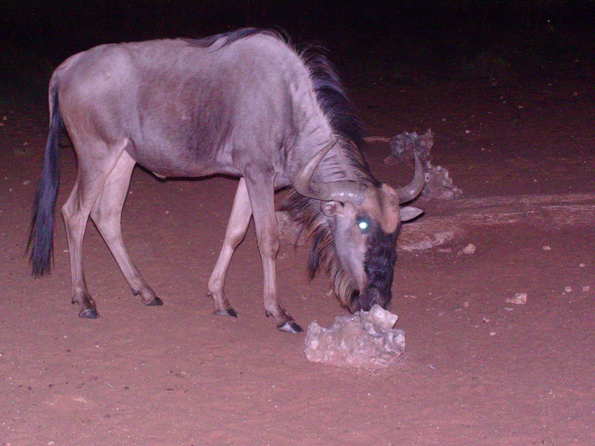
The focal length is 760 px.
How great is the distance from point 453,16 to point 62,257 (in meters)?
18.4

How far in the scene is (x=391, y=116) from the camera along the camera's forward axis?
38.5ft

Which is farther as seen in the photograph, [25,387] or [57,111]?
[57,111]

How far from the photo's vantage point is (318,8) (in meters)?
24.3

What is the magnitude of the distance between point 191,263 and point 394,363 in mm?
2302

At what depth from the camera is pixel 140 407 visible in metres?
4.24

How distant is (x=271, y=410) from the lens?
423cm

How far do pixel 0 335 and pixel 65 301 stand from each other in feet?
2.28

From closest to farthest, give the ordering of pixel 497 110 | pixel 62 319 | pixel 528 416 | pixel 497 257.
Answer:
pixel 528 416 < pixel 62 319 < pixel 497 257 < pixel 497 110

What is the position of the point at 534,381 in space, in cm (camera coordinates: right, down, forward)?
(140, 93, 452)

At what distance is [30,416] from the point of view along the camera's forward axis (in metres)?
4.11

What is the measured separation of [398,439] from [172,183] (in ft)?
17.0

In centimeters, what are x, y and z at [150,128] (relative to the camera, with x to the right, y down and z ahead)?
(-108, -70, 553)

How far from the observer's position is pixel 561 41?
1715 centimetres

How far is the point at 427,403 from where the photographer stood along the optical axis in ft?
14.1

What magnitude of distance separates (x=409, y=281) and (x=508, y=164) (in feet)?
11.2

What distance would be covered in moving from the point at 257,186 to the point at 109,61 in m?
1.48

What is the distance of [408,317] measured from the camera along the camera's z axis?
544 centimetres

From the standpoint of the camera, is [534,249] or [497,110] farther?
[497,110]

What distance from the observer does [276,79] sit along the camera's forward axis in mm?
5360

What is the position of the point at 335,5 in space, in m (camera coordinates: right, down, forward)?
(1.26, -7.17, 24.91)

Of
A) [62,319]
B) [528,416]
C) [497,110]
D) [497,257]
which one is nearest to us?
[528,416]

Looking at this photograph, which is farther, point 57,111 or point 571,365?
point 57,111
